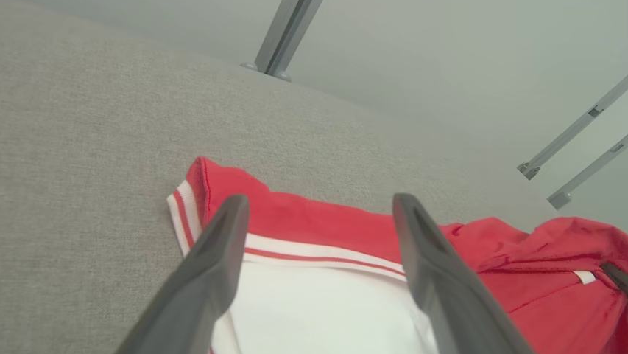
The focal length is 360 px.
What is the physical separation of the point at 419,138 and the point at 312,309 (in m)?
0.343

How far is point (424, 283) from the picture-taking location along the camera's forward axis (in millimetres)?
79

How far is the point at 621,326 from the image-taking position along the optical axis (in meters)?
0.309

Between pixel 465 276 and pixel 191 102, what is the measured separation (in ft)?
0.889

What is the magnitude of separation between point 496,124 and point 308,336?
0.971 metres

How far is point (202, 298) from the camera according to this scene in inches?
2.96

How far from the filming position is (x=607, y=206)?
3.322 ft

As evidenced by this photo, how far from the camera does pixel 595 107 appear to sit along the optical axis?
1027 millimetres

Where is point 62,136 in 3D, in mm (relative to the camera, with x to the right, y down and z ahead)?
(-148, -24, 214)

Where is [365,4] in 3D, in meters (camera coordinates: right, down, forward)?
(0.096, -0.321, 0.655)

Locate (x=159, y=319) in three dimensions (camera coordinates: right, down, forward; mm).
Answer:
(-28, 26, 69)

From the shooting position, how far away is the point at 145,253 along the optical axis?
0.189 m

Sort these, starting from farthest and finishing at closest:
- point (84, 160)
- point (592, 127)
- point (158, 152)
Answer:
point (592, 127) > point (158, 152) > point (84, 160)

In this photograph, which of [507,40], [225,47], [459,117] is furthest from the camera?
[459,117]

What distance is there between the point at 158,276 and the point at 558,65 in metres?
1.044

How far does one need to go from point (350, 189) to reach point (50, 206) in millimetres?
208

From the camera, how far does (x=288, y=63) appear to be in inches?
27.57

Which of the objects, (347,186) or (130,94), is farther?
(347,186)

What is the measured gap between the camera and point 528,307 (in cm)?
29.0

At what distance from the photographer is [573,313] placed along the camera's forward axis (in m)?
0.292

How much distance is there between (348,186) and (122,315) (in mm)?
195

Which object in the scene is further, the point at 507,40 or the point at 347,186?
the point at 507,40

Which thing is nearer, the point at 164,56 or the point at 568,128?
the point at 164,56
